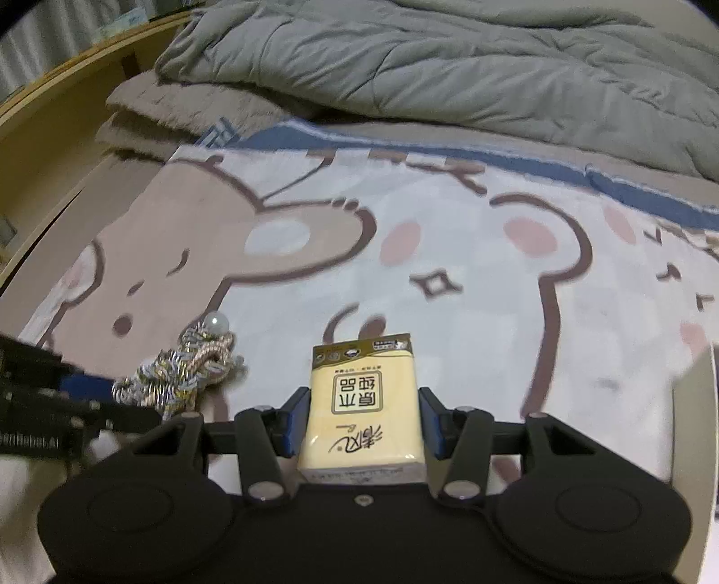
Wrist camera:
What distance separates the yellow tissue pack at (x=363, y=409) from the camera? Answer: 11.6 cm
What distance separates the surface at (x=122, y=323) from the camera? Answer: 25.3 cm
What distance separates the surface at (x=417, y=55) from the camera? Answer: 38.7 cm
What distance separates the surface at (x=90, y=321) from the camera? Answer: 25.8 cm
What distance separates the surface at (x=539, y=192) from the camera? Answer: 26.4 cm
